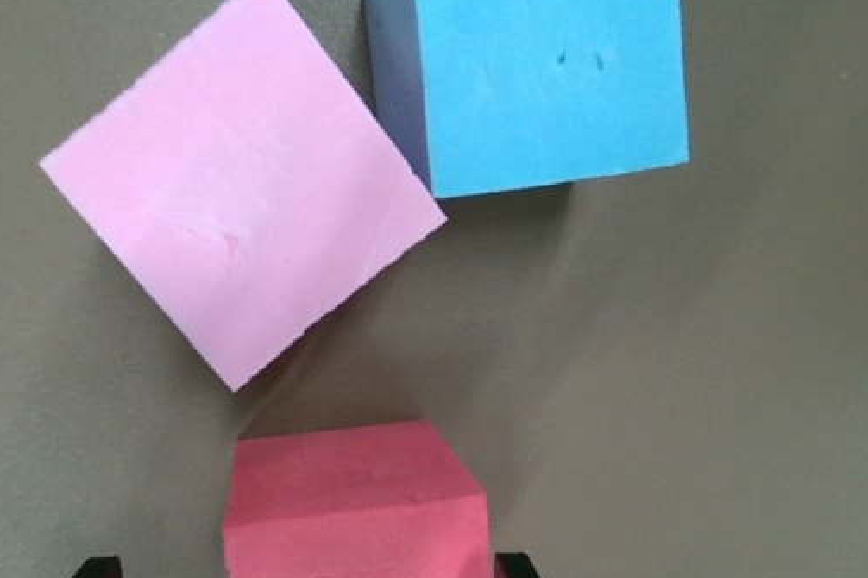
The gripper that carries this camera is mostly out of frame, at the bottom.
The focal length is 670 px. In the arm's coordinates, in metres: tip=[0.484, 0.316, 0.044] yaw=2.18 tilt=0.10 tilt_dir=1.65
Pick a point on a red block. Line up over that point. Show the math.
Red block: at (358, 575)
Going straight down, the gripper lands at: (308, 568)
Error right in the picture ~ 0.011 m
Error up in the picture ~ 0.002 m
Picture right, in the arm's axes = (cos(yaw), sin(yaw)) = (cos(2.18), sin(2.18)) = (-0.572, 0.820)
Picture up, in the arm's axes = (-sin(yaw), cos(yaw)) = (-0.820, -0.572)
Move = error right * picture right + error up * picture up = 0.011 * (-0.572, 0.820) + 0.002 * (-0.820, -0.572) = (-0.008, 0.008) m
Target = tip + move = (0.484, 0.316) + (-0.008, 0.008) = (0.476, 0.324) m
Distance to move = sqrt((-0.008)**2 + 0.008**2) = 0.011 m
Already lined up (within 0.02 m)? 0.011 < 0.02, so yes
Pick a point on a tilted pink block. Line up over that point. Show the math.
Tilted pink block: at (242, 199)
Going straight down, the gripper lands at: (308, 568)
Error right in the picture ~ -0.011 m
Error up in the picture ~ 0.088 m
Picture right, in the arm's axes = (cos(yaw), sin(yaw)) = (cos(2.18), sin(2.18)) = (-0.572, 0.820)
Picture up, in the arm's axes = (-sin(yaw), cos(yaw)) = (-0.820, -0.572)
Move = error right * picture right + error up * picture up = -0.011 * (-0.572, 0.820) + 0.088 * (-0.820, -0.572) = (-0.066, -0.059) m
Target = tip + move = (0.484, 0.316) + (-0.066, -0.059) = (0.418, 0.257) m
Distance to move = sqrt((-0.066)**2 + (-0.059)**2) = 0.089 m
Already lined up (within 0.02 m)? 0.089 >= 0.02, so no
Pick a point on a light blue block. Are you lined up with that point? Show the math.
Light blue block: at (528, 47)
Going straight down, the gripper lands at: (308, 568)
Error right in the picture ~ 0.048 m
Error up in the picture ~ 0.120 m
Picture right, in the arm's axes = (cos(yaw), sin(yaw)) = (cos(2.18), sin(2.18)) = (-0.572, 0.820)
Picture up, in the arm's axes = (-sin(yaw), cos(yaw)) = (-0.820, -0.572)
Move = error right * picture right + error up * picture up = 0.048 * (-0.572, 0.820) + 0.120 * (-0.820, -0.572) = (-0.126, -0.029) m
Target = tip + move = (0.484, 0.316) + (-0.126, -0.029) = (0.358, 0.287) m
Distance to move = sqrt((-0.126)**2 + (-0.029)**2) = 0.129 m
Lined up (within 0.02 m)? 0.129 >= 0.02, so no
